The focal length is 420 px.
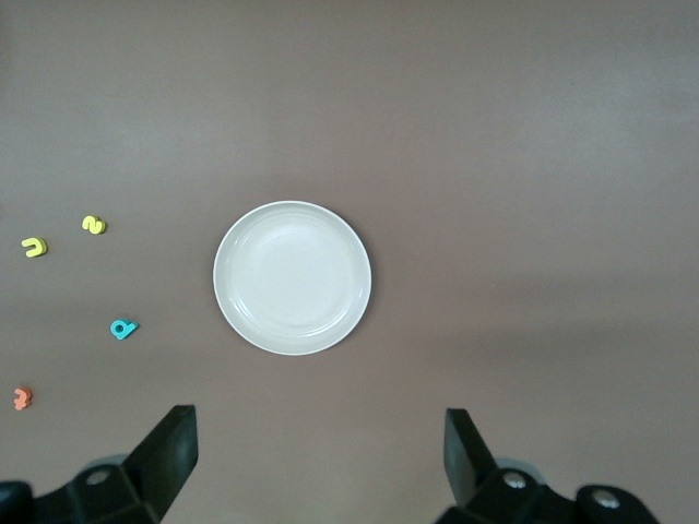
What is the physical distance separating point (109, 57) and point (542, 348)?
2.193 ft

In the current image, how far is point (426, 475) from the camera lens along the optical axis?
1.960ft

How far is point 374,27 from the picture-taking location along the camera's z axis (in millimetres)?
506

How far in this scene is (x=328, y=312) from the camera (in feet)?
1.829

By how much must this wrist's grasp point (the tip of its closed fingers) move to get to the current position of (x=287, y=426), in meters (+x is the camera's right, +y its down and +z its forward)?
(-0.079, 0.168, 0.427)

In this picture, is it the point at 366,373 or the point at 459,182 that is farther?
the point at 366,373

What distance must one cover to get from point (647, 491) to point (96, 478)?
0.731 meters

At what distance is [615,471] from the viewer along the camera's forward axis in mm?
587

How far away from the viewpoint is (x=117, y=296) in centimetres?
56.7

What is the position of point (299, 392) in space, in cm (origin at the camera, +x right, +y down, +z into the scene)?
(-7.2, 17.8, 58.2)

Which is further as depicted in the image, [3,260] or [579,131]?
[3,260]

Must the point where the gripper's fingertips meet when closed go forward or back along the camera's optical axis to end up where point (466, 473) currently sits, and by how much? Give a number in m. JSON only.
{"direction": "back", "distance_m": 0.045}

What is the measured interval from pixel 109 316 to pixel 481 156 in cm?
53.4

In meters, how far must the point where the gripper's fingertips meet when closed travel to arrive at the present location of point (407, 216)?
0.404

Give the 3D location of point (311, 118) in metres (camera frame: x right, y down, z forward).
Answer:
(-0.050, -0.181, 0.524)

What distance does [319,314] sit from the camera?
1.833 feet

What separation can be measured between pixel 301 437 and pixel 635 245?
1.687 ft

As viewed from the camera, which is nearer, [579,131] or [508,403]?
[579,131]

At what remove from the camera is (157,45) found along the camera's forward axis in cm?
51.5

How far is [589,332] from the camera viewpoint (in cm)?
55.9

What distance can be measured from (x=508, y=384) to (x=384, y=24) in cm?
48.9

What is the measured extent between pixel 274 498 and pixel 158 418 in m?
0.202

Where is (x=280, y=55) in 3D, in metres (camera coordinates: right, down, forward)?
(-0.088, -0.255, 0.513)

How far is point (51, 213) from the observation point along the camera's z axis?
55.0 cm

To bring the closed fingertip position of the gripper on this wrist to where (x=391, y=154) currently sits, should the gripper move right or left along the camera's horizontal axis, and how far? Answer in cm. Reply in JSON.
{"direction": "right", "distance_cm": 6.0}
